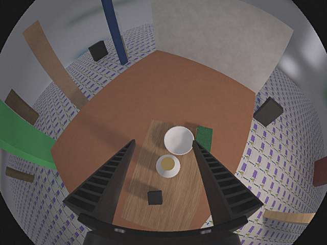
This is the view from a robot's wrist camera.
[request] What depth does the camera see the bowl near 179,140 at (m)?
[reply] 0.43 m
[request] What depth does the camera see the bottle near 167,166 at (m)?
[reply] 0.22 m
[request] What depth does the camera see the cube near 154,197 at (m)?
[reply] 0.29 m
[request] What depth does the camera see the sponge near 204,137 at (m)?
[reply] 0.40 m
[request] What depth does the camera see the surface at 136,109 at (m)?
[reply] 0.51 m
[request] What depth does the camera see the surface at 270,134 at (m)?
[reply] 1.06 m
